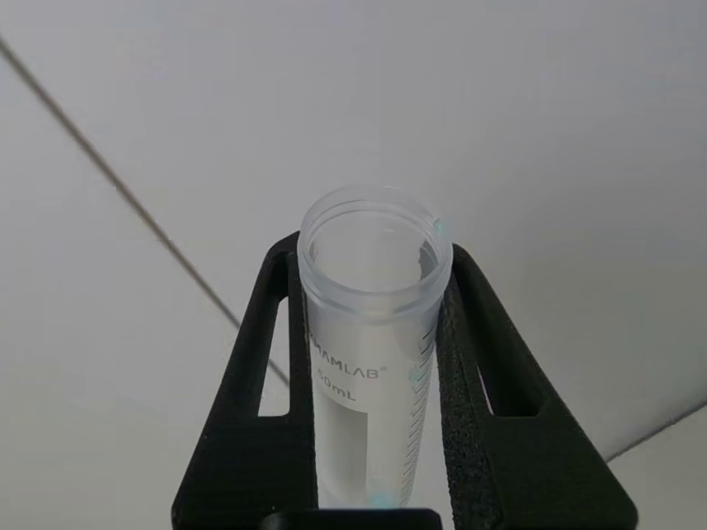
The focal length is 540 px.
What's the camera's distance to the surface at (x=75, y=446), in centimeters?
About 34.7 centimeters from the camera.
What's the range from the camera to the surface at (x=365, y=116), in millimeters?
The depth is 297 millimeters.
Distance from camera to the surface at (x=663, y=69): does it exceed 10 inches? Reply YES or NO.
YES.
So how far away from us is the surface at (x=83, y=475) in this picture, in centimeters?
35.9 centimeters, roughly.
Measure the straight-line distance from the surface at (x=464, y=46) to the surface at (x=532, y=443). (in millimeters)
Roughly 266 millimeters in a straight line.
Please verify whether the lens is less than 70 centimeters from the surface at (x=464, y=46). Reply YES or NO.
YES.
